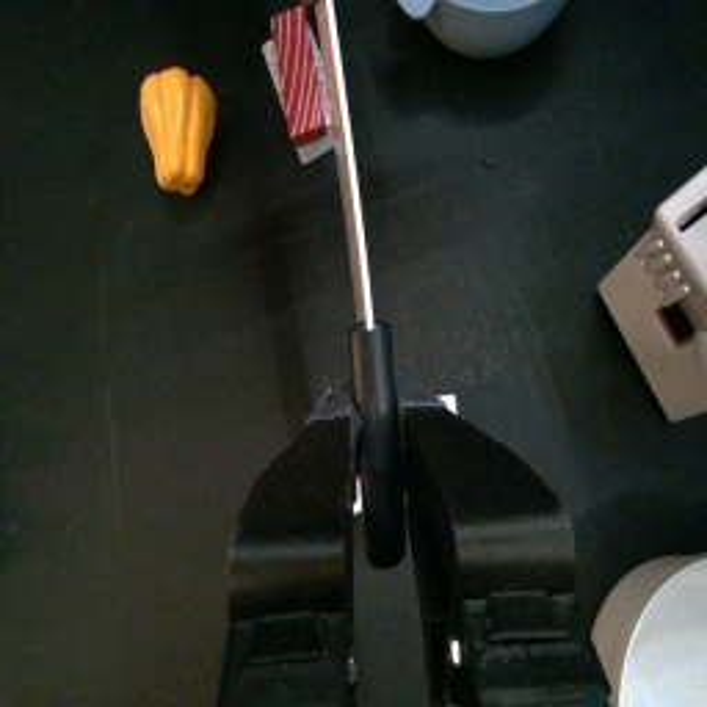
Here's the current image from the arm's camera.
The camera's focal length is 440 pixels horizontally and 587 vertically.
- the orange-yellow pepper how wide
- Around 4.9 cm.
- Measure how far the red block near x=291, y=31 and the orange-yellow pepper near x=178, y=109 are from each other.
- Around 9.2 cm.
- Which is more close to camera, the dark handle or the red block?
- The dark handle.
